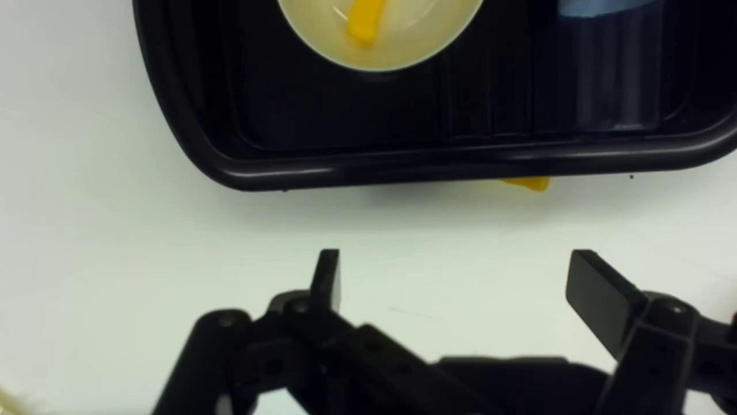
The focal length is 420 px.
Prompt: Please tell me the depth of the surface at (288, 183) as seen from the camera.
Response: That's 182 mm.

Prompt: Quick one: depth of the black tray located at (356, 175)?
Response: It's about 177 mm away.

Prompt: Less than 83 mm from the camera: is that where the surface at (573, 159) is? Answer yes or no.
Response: no

